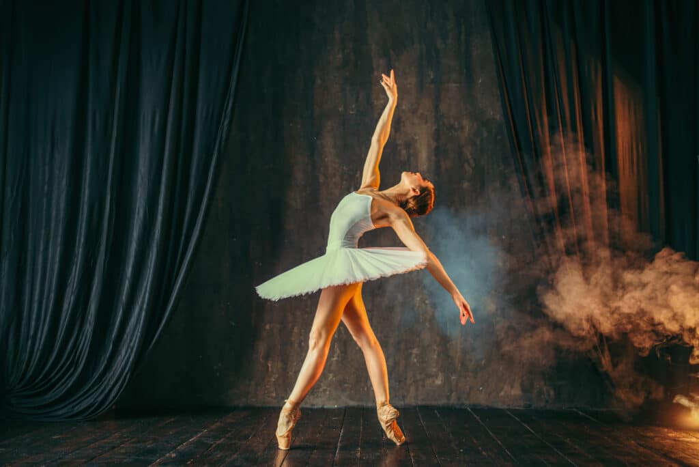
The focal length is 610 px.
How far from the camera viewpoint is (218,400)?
3.99 metres

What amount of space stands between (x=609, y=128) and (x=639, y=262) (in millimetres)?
857

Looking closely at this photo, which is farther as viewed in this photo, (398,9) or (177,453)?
(398,9)

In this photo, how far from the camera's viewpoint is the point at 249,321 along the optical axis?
406cm

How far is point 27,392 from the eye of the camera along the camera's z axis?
11.8 ft

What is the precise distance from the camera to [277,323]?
159 inches

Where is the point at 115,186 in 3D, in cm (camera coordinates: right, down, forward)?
(-144, -29, 374)

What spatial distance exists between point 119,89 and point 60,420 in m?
2.03

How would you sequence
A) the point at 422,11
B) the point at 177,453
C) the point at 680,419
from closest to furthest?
the point at 177,453, the point at 680,419, the point at 422,11

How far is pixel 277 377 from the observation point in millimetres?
4004

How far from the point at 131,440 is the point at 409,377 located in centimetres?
177

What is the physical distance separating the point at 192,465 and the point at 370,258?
114 cm

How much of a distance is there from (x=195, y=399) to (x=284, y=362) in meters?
0.63

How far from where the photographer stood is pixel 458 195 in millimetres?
4059

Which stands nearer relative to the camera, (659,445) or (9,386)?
(659,445)

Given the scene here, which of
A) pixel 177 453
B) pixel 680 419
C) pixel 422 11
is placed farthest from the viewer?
pixel 422 11

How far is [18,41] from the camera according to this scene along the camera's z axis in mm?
3893

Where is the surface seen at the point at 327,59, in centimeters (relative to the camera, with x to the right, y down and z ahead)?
(-15, -120, 417)

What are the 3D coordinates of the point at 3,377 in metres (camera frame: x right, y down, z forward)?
(-2.09, 0.87, 3.66)

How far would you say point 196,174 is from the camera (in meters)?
3.72

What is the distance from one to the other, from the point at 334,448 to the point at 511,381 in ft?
5.27

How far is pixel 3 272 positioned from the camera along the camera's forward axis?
375cm

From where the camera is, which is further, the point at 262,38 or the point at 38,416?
the point at 262,38
